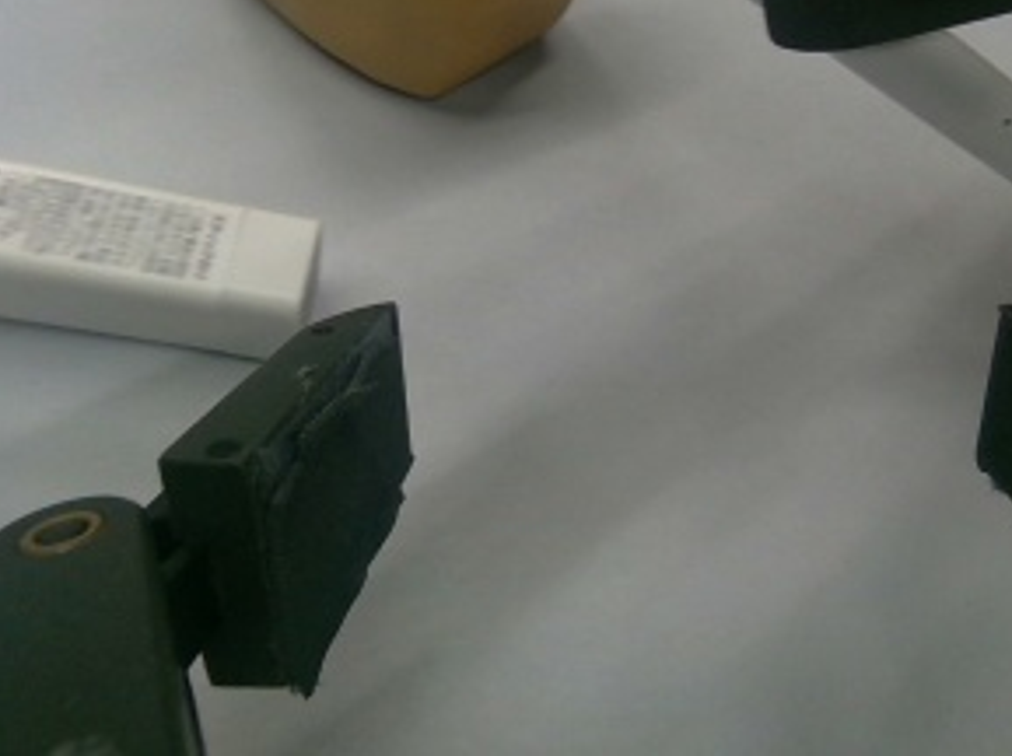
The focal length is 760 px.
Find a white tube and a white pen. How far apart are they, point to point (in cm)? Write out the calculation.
White tube: at (12, 239), depth ≈ 10.9 cm
White pen: at (929, 71), depth ≈ 11.2 cm
Gap across the image ≈ 13.6 cm
Depth gap = 11.2 - 10.9 = 0.3 cm
Distance = √(gap across the image² + depth gap²) = √(13.6² + 0.3²) = 13.6 cm
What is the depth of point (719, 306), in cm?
16.9
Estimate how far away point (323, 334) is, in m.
0.09
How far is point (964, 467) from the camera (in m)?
0.17
